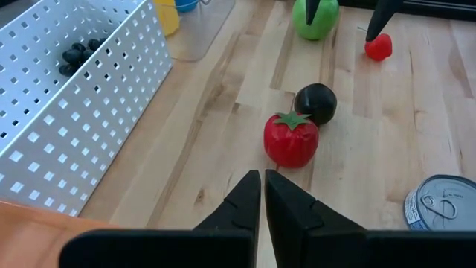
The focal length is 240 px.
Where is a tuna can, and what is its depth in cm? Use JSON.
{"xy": [439, 208], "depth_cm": 24.9}
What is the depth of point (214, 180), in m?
0.303
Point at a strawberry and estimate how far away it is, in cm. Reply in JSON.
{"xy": [377, 48], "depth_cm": 40.1}
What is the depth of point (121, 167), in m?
0.317
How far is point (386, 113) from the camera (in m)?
0.355
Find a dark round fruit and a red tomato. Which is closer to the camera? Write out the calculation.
Dark round fruit: pixel (314, 100), depth ≈ 31.2 cm
Red tomato: pixel (291, 132), depth ≈ 26.7 cm
Depths: 26.7 < 31.2
Answer: red tomato
